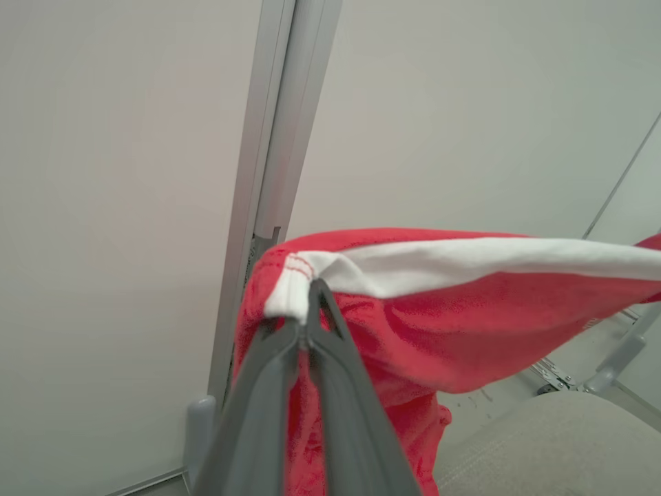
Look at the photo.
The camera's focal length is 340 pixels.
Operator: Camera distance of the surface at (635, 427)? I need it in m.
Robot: 0.464 m.
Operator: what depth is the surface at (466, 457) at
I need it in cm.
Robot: 32.7 cm.
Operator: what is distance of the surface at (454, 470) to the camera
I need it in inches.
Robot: 12.1 in.
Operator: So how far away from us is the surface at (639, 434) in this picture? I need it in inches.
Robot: 17.9 in.
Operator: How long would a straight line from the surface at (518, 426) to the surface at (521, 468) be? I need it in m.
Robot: 0.066 m.
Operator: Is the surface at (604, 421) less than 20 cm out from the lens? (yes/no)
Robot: No.
